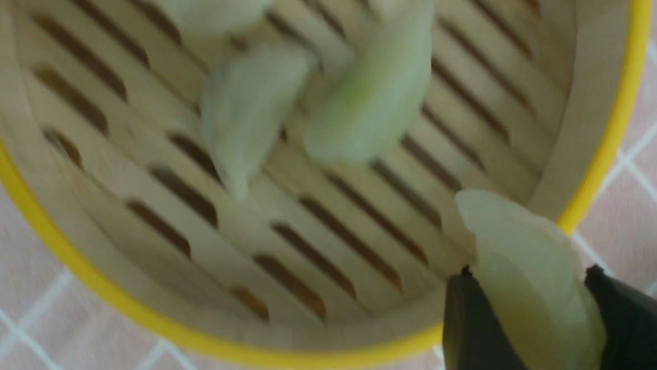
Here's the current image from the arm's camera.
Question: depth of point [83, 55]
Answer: about 0.189 m

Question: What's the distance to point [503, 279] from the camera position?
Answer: about 0.116 m

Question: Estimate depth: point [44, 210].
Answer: about 0.157 m

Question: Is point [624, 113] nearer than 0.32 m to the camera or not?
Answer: yes

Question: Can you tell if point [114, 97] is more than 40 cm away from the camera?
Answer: no

